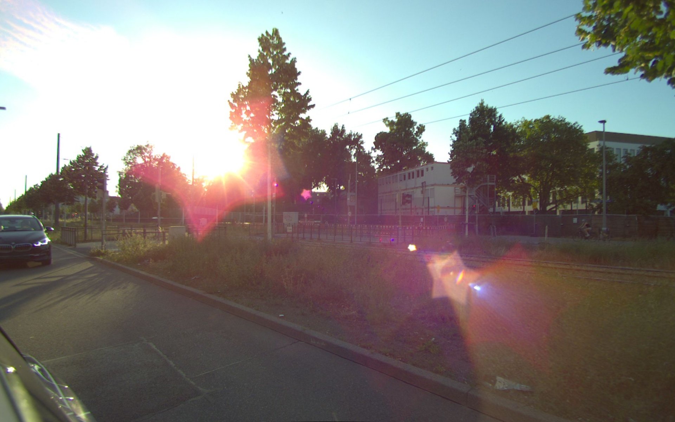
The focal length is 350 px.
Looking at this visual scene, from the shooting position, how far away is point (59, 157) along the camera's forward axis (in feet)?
118

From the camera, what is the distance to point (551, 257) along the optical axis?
13.8 meters

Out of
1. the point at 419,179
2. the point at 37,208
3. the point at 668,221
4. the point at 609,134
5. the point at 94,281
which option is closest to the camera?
the point at 94,281

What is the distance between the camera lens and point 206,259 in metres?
8.06

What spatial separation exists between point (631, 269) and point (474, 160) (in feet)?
26.2

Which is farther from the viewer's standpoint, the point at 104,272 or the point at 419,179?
the point at 419,179

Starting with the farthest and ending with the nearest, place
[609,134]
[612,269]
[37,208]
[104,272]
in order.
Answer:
[609,134], [37,208], [612,269], [104,272]

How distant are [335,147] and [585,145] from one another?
4277cm

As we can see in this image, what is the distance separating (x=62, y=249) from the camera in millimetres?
16931

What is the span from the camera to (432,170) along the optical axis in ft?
148

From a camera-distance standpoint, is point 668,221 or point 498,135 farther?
point 498,135

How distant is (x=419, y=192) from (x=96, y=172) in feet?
120

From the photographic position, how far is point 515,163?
172 ft

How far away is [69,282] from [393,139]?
67651 mm

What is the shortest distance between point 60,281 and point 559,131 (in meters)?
64.5

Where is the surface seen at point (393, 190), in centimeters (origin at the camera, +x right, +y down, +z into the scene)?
(963, -300, 5490)

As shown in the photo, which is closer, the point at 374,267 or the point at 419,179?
the point at 374,267

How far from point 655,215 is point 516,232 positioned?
440 inches

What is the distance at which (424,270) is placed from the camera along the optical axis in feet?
29.2

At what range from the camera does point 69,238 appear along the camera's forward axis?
1810 cm

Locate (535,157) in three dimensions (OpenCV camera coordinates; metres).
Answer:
(31.12, -7.75, 53.69)

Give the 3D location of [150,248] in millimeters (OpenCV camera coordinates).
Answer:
(-5760, 1206, 11148)

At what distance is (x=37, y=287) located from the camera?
762cm
